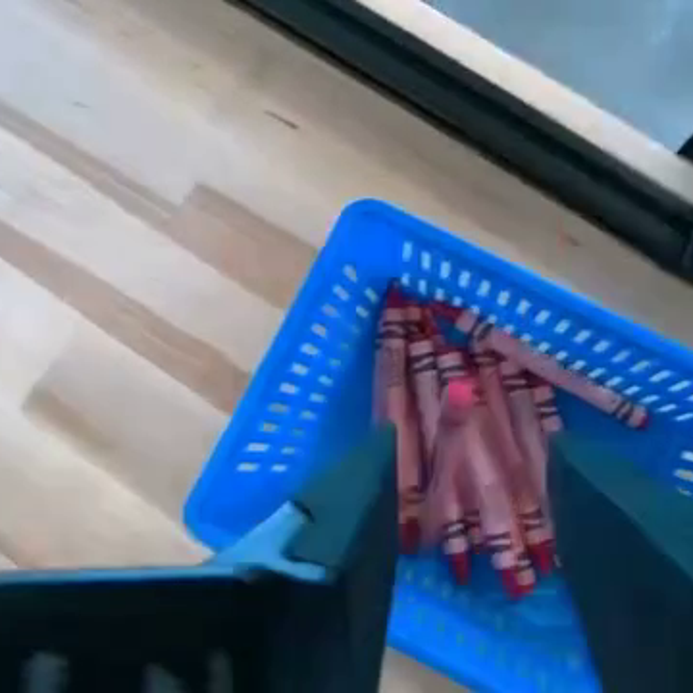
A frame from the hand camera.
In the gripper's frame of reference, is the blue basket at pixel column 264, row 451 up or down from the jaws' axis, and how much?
down: 47 mm
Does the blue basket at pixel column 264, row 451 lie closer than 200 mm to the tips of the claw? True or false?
true
